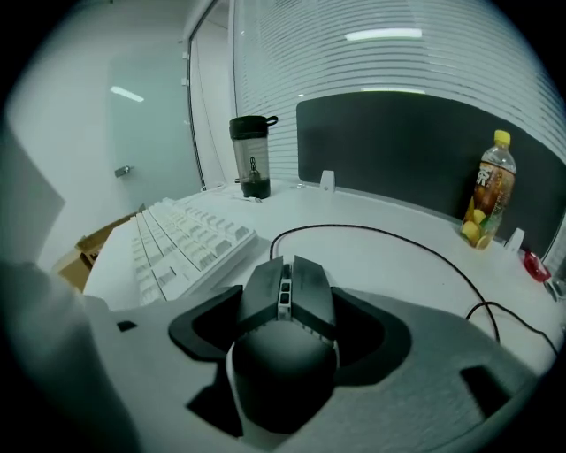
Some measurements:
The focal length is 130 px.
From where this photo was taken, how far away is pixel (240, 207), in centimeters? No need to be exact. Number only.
30
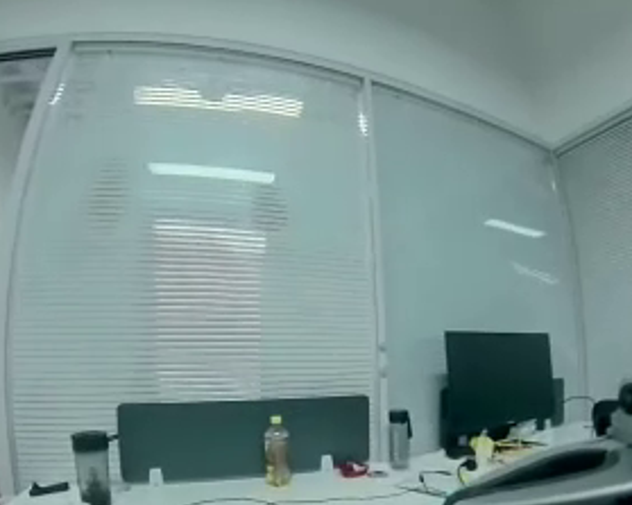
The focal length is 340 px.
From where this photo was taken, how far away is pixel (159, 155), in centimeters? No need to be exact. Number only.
121
